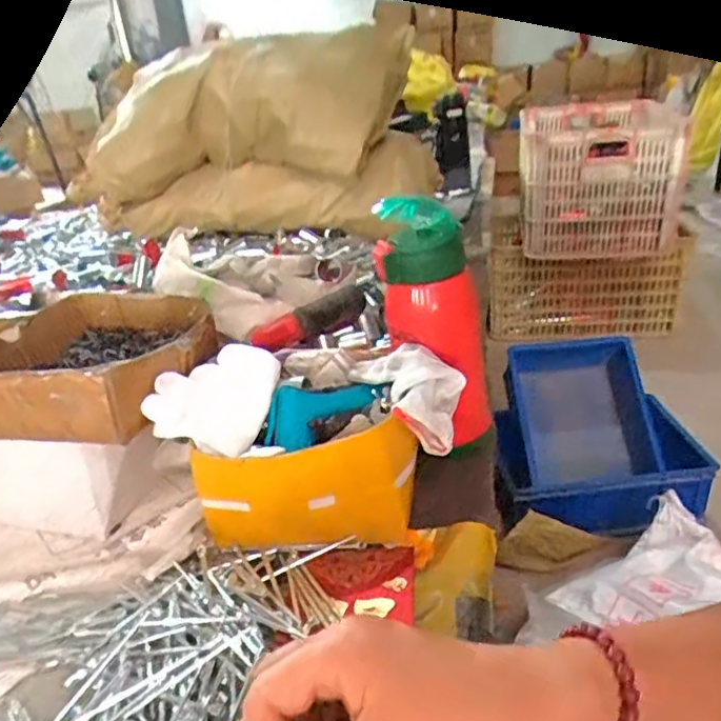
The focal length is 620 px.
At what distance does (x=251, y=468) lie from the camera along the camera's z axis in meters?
0.425

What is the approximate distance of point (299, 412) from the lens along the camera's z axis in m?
0.461

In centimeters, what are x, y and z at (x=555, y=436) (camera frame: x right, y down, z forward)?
(40.1, 15.6, 127.0)

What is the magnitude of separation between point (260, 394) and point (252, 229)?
78.4cm

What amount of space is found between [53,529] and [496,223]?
5.799ft

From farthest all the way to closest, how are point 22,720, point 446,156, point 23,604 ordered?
point 446,156 → point 23,604 → point 22,720

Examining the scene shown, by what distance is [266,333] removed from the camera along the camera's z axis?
659 mm

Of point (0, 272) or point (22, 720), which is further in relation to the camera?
point (0, 272)

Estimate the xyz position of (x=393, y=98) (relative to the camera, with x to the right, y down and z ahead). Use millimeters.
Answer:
(57, -463, 1094)

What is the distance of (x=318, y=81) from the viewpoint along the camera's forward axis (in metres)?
0.958

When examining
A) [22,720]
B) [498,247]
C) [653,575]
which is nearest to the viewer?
[22,720]

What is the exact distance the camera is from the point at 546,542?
116.1 centimetres

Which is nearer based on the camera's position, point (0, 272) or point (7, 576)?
point (7, 576)

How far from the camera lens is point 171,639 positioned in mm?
386

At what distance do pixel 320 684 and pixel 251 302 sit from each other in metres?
0.478

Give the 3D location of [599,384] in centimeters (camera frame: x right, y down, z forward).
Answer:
(50.1, 5.1, 129.7)

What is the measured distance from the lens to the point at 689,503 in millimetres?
1240

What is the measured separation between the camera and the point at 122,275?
3.286ft

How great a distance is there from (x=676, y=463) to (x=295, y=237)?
866 millimetres

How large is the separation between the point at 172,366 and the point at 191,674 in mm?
227

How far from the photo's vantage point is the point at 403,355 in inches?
19.04

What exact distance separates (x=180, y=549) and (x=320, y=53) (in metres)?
0.827

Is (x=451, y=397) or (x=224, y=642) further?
(x=451, y=397)
